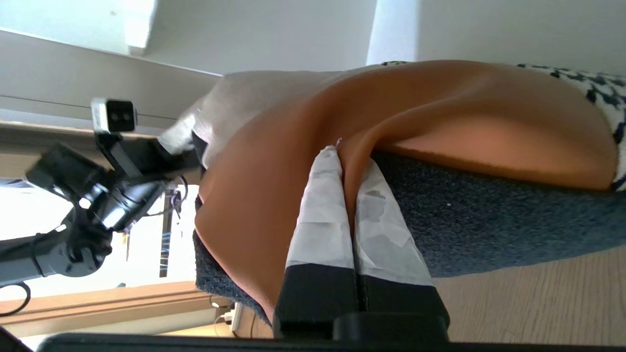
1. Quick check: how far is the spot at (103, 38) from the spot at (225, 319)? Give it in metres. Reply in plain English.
Measured in 3D, the distance from the spot at (103, 38) to the spot at (225, 319) is 1.399 metres.
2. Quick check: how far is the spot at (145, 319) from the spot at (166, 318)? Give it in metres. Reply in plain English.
Measured in 3D, the distance from the spot at (145, 319) to the spot at (166, 318) is 0.088 metres.
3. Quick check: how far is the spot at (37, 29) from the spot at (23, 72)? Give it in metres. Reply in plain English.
Measured in 3D, the distance from the spot at (37, 29) to the spot at (23, 72) is 0.065 metres.
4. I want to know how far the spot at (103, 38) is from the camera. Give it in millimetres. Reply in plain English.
The spot at (103, 38) has a depth from the camera of 472 millimetres.
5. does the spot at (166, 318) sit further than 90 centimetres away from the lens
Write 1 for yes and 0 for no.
1
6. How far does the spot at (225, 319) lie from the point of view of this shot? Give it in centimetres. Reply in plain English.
In this image, the depth of the spot at (225, 319) is roughly 153.5 centimetres.
